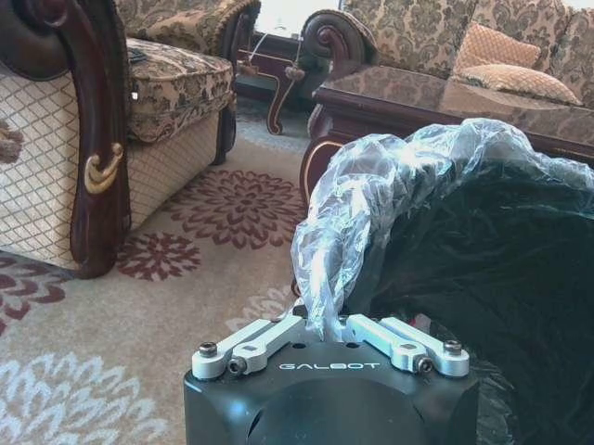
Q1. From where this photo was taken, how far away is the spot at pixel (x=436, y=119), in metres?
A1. Somewhere near 0.648 metres.

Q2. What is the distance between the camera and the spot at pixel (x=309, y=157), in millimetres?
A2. It's about 758 millimetres away.

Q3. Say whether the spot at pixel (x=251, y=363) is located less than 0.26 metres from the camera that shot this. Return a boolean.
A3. True

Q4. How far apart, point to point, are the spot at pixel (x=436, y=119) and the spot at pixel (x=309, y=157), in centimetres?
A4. I'd say 25.2 centimetres.

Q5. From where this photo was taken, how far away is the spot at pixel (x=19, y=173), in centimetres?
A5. Roughly 70.8 centimetres.

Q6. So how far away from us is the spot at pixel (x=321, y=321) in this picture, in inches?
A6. Looks like 6.5 inches.

